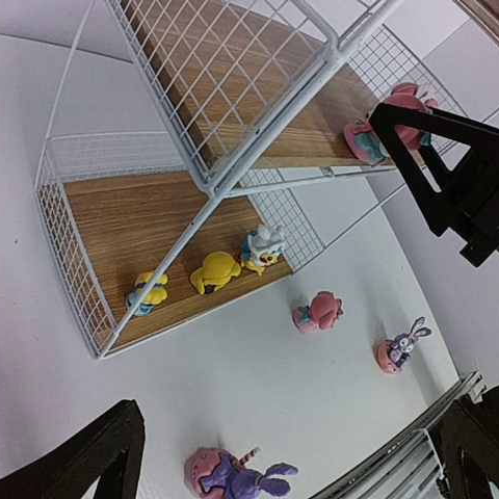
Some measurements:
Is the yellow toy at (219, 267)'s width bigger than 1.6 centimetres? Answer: Yes
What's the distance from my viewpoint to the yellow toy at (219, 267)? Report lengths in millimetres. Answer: 355 millimetres
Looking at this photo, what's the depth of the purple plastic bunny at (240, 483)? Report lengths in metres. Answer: 0.258 metres
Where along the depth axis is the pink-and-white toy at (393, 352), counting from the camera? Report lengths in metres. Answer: 0.535 metres
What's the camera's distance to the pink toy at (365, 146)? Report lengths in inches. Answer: 8.9 inches
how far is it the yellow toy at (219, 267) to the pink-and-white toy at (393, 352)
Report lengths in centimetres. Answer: 33.2 centimetres
